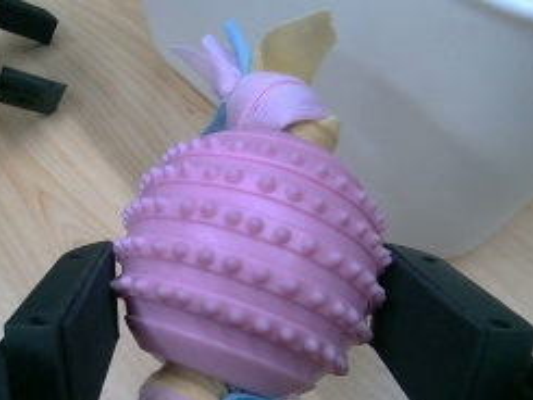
[request] Can you estimate how wide the pink studded ball at (255,257) actually is in centimeters?
[reply] Roughly 5.4 cm
